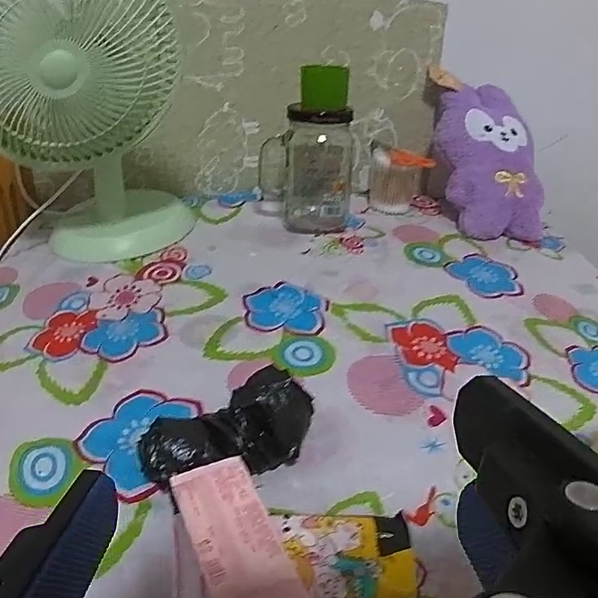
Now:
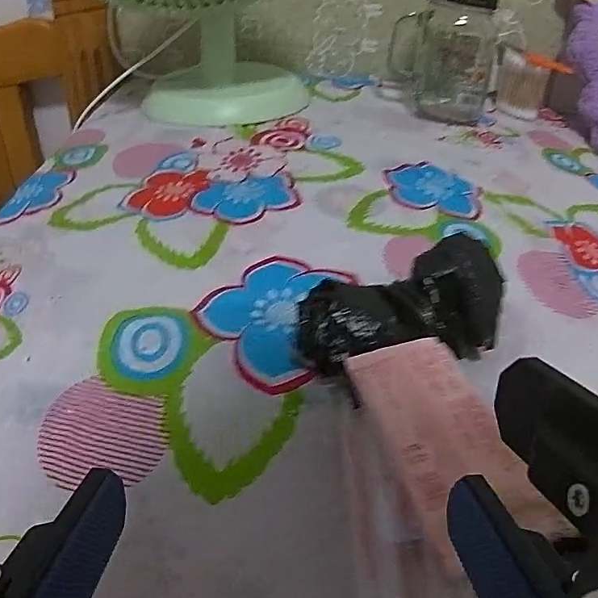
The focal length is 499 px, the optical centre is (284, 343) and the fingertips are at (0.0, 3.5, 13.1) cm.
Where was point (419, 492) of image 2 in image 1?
[207, 573]
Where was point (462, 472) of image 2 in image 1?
[237, 559]
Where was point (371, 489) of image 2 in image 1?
[184, 570]
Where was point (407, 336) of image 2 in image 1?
[217, 457]
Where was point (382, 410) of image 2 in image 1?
[188, 516]
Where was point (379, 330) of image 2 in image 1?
[196, 453]
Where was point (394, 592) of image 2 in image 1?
out of view
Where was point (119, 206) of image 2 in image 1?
[26, 347]
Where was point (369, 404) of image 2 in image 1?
[181, 511]
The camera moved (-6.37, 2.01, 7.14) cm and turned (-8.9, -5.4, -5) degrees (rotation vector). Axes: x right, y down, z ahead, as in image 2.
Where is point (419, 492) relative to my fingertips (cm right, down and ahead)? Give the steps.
Match in image 1: (207, 573)
Lens distortion: too large to triangulate
Depth by eye ≈ 14.4 cm
Right of the camera ≈ 4.1 cm
Down from the camera ≈ 4.6 cm
From the fingertips = (right, down, depth) - fingertips = (4.1, 4.6, 14.4) - (0.0, 3.5, 13.1) = (4.1, 1.1, 1.3) cm
Between the fingers? maybe
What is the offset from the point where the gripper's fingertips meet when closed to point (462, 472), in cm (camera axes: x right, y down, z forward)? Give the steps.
Match in image 1: (237, 559)
Lens distortion: too large to triangulate
Depth by eye ≈ 14.6 cm
Right of the camera ≈ 5.6 cm
Down from the camera ≈ 4.1 cm
From the fingertips = (right, down, depth) - fingertips = (5.6, 4.1, 14.6) - (0.0, 3.5, 13.1) = (5.6, 0.6, 1.5) cm
Between the fingers? no
